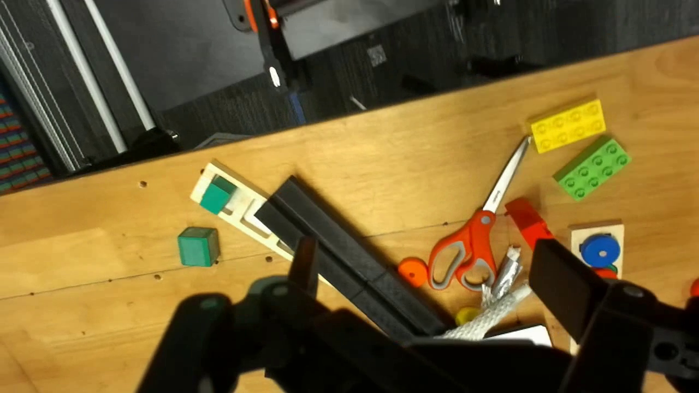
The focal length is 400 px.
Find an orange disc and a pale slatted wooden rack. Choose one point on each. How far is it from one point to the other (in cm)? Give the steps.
Orange disc: pixel (414, 272), depth ≈ 49.5 cm
Pale slatted wooden rack: pixel (240, 219), depth ≈ 49.5 cm
Difference across the image ≈ 22.4 cm
Depth difference = 49.5 - 49.5 = 0.0 cm
Distance = √(difference across the image² + depth difference²) = √(22.4² + 0.0²) = 22.4 cm
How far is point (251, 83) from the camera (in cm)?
134.1
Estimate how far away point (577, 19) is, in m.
1.160
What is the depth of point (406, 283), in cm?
49.2
